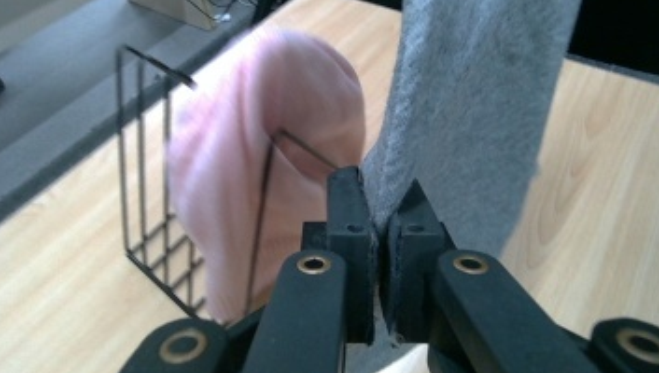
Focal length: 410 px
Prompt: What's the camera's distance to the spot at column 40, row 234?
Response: 0.411 m.

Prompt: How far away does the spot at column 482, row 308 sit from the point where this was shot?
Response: 0.061 m.

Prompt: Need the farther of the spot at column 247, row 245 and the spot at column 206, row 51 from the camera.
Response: The spot at column 206, row 51.

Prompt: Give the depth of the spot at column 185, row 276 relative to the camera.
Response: 0.369 m.

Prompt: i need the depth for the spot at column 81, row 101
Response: 1.457 m.

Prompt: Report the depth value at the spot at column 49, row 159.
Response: 1.297 m.

